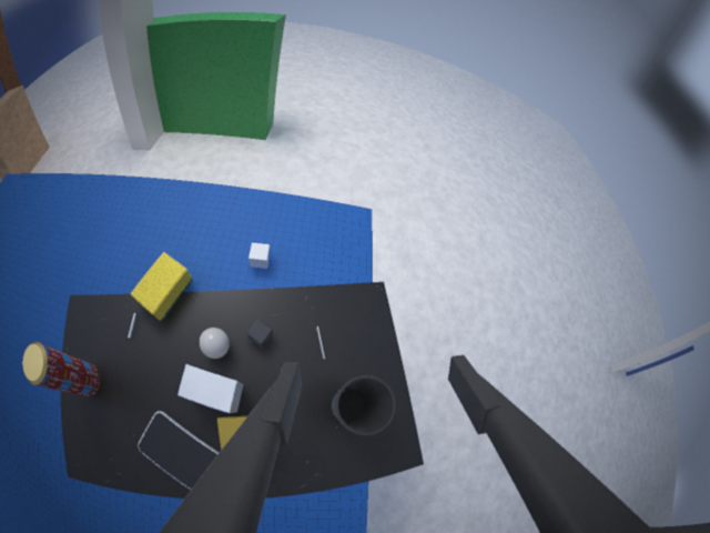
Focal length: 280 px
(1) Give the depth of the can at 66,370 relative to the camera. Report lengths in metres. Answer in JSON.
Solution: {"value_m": 0.20}
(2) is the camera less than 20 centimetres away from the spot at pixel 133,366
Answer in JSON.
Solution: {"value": false}
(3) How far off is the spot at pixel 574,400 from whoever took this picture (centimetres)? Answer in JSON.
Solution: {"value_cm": 115}
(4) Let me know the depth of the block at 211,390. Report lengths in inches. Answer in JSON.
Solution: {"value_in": 11}
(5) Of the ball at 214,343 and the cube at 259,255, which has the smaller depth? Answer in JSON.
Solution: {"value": "ball"}
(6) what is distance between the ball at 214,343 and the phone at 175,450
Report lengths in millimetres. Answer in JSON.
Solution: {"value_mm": 169}
